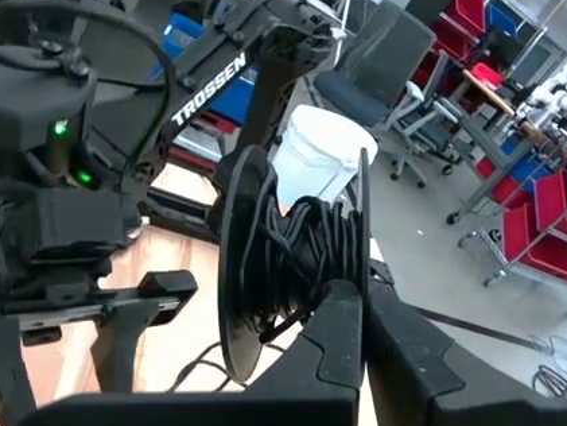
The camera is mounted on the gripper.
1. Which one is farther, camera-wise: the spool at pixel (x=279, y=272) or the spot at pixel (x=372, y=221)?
The spot at pixel (x=372, y=221)
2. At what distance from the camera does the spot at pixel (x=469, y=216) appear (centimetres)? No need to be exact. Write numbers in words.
Three hundred seventy-four centimetres
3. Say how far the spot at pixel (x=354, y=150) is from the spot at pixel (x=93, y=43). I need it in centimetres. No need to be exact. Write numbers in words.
One hundred sixty-seven centimetres
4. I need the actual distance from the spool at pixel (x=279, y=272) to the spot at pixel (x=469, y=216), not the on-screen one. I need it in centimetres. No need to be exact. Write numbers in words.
Three hundred ninety-seven centimetres
